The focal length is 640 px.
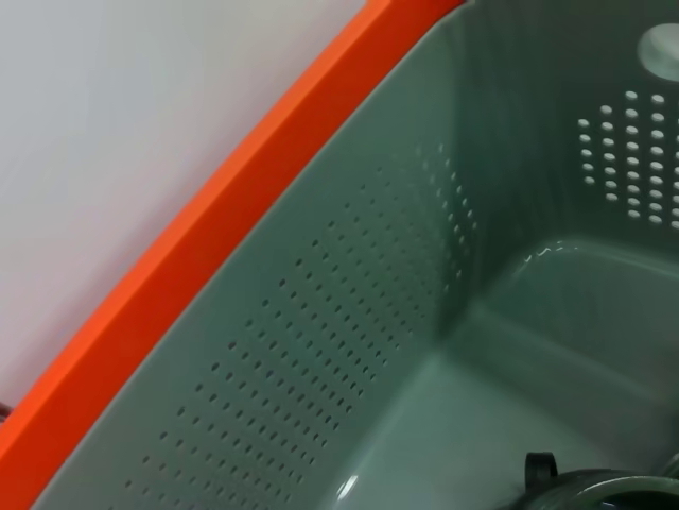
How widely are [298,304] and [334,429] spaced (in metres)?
0.091

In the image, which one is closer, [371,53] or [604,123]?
[371,53]

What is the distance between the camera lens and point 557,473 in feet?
0.993

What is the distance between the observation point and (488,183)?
1.030 feet

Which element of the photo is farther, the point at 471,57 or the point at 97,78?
the point at 471,57

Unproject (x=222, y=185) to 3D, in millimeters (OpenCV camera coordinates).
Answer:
(-37, -25, 215)

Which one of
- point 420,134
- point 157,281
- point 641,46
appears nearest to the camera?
point 157,281

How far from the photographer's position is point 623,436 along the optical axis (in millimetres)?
308

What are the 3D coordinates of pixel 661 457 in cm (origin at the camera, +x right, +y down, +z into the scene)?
(14.9, 9.0, 29.6)

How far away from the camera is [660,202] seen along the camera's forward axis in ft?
0.971

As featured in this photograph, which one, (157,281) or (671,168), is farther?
(671,168)

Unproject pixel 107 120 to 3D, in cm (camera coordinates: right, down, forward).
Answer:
(-6.8, -4.2, 19.5)

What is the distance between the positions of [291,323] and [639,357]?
17.6cm

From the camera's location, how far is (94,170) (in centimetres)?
19.9

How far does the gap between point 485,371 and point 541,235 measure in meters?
0.080

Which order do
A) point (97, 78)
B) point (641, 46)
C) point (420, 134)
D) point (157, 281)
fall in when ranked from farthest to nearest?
point (420, 134) > point (641, 46) > point (157, 281) > point (97, 78)

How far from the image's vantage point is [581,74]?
0.845 ft

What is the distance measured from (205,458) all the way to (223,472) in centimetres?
1.6

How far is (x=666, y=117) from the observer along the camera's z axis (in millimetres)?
254

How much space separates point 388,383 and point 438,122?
0.142m

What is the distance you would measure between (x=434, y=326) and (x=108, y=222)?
0.632ft

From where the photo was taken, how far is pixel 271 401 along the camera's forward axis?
0.275 meters

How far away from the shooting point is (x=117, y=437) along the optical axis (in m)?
0.223
